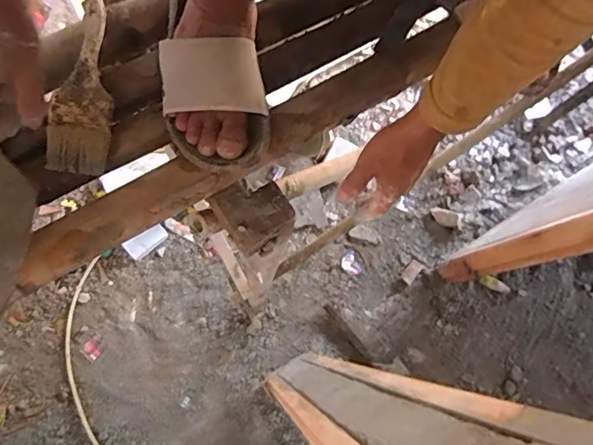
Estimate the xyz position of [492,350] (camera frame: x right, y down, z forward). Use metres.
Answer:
(0.896, 0.592, 2.267)

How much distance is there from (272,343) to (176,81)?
1.813m

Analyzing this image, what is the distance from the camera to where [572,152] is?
2546mm

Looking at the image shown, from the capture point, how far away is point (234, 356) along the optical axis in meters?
2.111

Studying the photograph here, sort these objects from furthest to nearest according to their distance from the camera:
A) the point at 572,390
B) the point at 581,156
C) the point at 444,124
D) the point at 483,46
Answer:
the point at 581,156, the point at 572,390, the point at 444,124, the point at 483,46

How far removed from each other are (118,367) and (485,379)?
1.658m

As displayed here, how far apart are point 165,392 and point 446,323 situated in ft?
4.312

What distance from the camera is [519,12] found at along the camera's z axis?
35.0 centimetres

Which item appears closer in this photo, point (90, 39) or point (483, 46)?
point (483, 46)

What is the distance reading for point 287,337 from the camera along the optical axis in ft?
7.076

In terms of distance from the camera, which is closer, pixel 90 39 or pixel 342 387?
pixel 90 39

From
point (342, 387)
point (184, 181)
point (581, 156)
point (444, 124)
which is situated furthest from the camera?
point (581, 156)

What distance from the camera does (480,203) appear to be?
2.392 metres

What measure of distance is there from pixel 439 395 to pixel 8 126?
705 millimetres

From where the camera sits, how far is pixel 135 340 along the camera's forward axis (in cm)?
204.6

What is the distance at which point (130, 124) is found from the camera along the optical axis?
49.6 centimetres

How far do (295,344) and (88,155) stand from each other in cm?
179.4

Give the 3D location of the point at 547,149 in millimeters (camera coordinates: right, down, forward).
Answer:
(1283, -375, 2548)

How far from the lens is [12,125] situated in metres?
0.404

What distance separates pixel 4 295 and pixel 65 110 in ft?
0.647

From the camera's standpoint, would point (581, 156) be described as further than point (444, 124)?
Yes

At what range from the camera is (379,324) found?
2.203 meters

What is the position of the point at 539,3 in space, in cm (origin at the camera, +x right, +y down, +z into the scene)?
(16.5, -15.0, 33.8)
